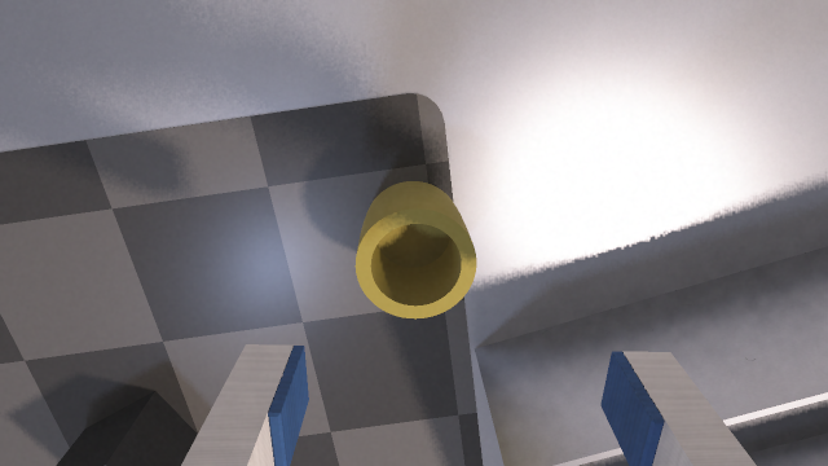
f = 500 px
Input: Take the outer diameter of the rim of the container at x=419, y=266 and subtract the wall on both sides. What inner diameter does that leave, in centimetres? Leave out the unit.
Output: 2.8
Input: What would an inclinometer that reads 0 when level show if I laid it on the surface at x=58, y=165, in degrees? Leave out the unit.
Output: 0
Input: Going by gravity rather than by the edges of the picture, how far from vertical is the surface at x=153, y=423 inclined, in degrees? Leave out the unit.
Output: 0
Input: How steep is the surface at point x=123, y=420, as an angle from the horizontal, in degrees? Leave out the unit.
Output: 90
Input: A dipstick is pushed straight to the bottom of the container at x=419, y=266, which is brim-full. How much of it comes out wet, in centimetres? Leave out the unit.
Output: 2.7
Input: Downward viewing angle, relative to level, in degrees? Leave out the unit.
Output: 68
